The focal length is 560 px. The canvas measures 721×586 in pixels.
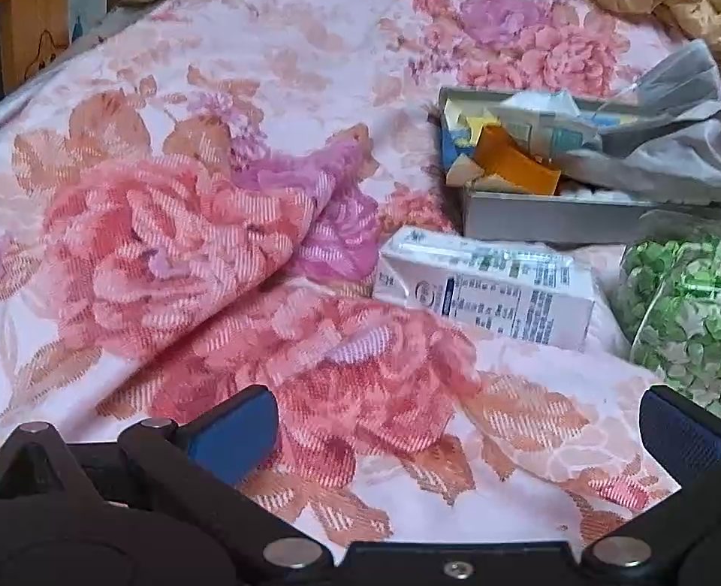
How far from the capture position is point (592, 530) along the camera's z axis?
172mm

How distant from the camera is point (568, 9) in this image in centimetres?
70.3

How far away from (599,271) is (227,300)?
0.795ft

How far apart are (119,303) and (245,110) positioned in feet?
0.656

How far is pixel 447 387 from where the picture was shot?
0.222 m

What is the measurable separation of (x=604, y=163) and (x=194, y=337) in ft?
0.961

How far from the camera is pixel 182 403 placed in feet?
0.658

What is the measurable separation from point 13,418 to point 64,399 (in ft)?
0.066

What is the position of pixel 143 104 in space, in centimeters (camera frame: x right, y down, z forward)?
(-13.6, -11.0, 31.2)

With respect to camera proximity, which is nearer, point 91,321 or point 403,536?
point 403,536

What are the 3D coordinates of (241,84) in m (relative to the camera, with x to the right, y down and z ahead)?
(-0.092, -0.151, 0.392)

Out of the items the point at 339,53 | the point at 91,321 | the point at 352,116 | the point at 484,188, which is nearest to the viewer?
the point at 91,321

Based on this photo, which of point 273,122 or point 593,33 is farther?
point 593,33

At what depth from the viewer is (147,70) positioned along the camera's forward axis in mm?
342

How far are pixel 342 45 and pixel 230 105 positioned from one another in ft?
0.963

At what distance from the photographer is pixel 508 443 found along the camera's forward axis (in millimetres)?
206

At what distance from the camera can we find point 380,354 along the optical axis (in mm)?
228

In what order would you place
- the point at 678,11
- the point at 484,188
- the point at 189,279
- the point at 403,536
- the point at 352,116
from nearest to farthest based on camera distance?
the point at 403,536, the point at 189,279, the point at 484,188, the point at 352,116, the point at 678,11

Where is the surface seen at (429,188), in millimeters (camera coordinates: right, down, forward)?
(50, -77, 409)

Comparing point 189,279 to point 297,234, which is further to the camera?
point 297,234

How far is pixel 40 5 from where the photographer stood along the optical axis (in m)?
0.486

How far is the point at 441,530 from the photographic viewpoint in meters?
0.173

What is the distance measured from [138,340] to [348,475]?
91 millimetres
